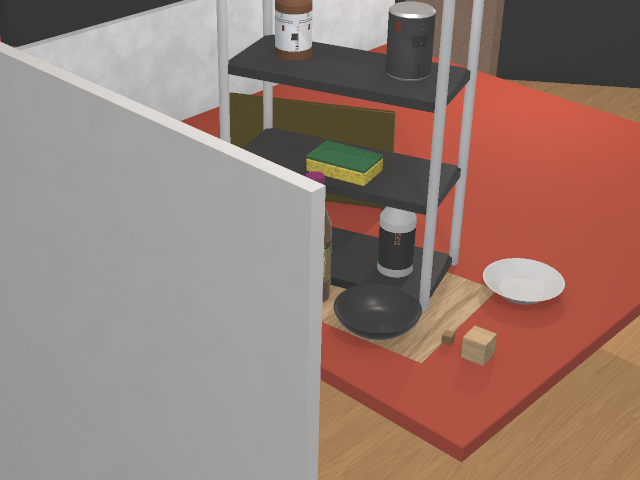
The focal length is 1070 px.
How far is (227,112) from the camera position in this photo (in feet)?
5.899

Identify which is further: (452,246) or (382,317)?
(452,246)

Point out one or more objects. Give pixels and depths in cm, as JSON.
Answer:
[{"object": "bowl", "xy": [377, 311], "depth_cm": 180.5}, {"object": "plate", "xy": [523, 280], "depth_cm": 190.1}]

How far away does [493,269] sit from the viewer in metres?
1.902

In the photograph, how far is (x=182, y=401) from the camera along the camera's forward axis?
133.4 cm

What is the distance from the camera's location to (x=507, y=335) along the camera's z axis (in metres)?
1.761

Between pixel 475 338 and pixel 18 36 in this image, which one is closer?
pixel 475 338

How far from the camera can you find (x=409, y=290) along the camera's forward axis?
72.50 inches

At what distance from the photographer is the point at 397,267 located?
6.124 feet

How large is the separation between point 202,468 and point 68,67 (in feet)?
3.639

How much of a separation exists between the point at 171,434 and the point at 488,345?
55.0 centimetres

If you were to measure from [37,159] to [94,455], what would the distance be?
0.465 m

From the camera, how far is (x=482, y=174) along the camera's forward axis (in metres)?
2.271

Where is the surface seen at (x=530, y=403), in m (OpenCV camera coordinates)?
(0.324, 0.252, 1.646)

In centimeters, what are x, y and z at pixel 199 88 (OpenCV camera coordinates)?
(-28.0, -35.2, 248.5)

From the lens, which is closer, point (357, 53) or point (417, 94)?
point (417, 94)

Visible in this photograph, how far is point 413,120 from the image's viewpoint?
2.508 metres

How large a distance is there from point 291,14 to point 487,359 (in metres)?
0.641
